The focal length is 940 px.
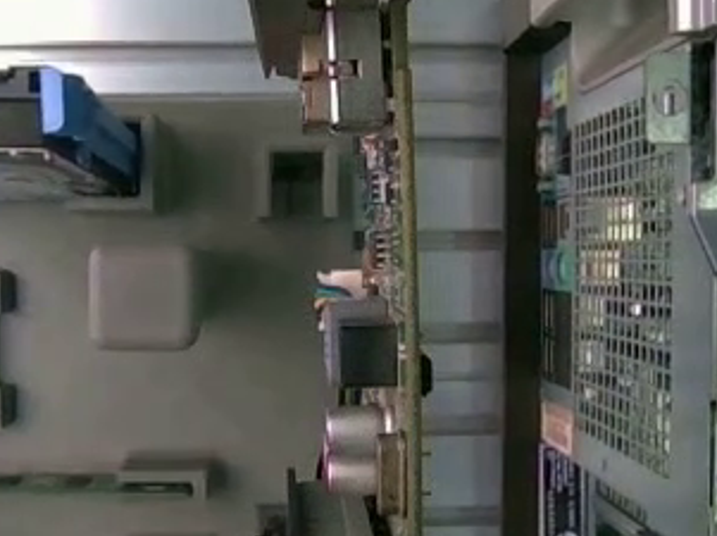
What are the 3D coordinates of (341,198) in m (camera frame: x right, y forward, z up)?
(-0.007, 0.361, 0.026)

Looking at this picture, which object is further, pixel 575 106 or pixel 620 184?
pixel 575 106

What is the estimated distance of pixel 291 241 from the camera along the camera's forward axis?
39.4 cm

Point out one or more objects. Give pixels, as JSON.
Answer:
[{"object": "gpu", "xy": [391, 313]}]

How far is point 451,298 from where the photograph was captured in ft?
1.330

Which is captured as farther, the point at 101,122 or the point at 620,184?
the point at 620,184

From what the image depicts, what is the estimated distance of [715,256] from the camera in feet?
0.802

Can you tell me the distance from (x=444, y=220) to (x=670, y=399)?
0.158 m

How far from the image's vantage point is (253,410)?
1.292 feet

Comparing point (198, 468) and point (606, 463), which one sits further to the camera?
point (198, 468)

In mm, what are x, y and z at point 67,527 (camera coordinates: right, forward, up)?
(-122, 383, -109)

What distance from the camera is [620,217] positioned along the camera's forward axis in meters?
0.305

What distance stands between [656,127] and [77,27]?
0.248 metres

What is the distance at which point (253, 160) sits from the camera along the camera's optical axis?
392mm

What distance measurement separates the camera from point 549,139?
375 mm

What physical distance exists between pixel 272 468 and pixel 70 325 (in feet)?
0.342

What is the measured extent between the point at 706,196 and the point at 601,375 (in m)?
0.087

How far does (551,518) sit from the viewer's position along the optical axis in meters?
0.392
